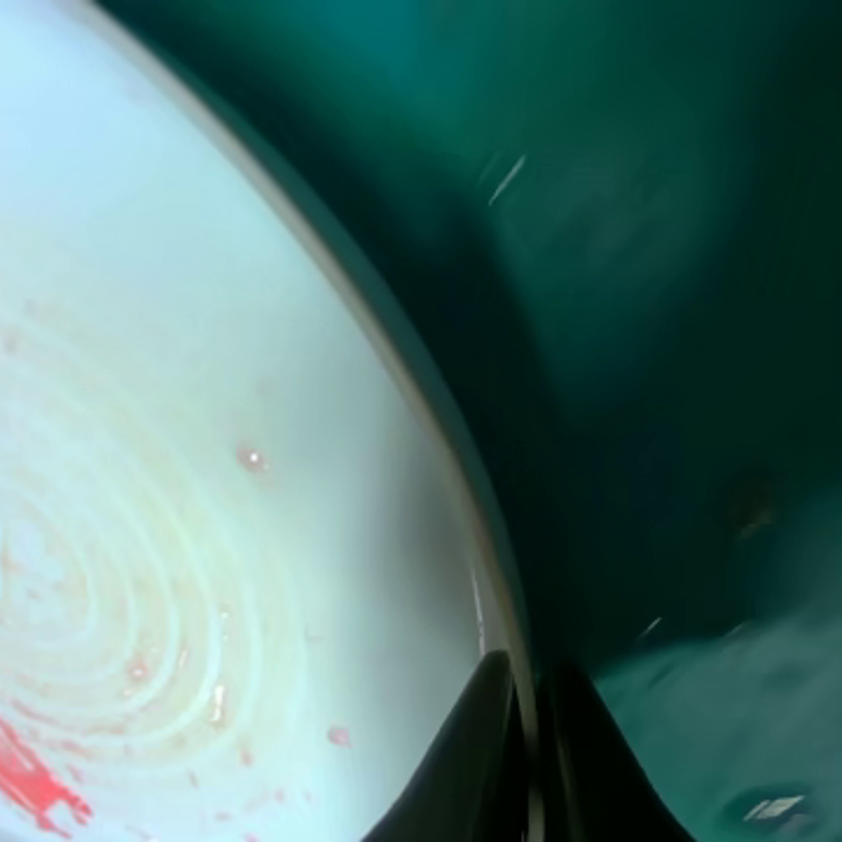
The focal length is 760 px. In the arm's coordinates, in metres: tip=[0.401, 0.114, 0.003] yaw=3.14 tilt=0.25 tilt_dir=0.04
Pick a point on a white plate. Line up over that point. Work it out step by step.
White plate: at (139, 541)
Spot straight below the gripper: (537, 666)
Error right in the picture: about -0.061 m
Error up in the picture: about 0.008 m
Picture right, in the arm's axes = (cos(yaw), sin(yaw)) = (cos(3.14), sin(3.14)) = (-1.000, 0.002)
Picture up, in the arm's axes = (-sin(yaw), cos(yaw)) = (-0.002, -1.000)
Move = error right * picture right + error up * picture up = -0.061 * (-1.000, 0.002) + 0.008 * (-0.002, -1.000) = (0.061, -0.008) m
Goal = tip + move = (0.401, 0.114) + (0.061, -0.008) = (0.462, 0.106) m
Distance to move = sqrt(0.061^2 + (-0.008)^2) = 0.062 m
Lined up to begin with (within 0.02 m)? 0.062 >= 0.02, so no
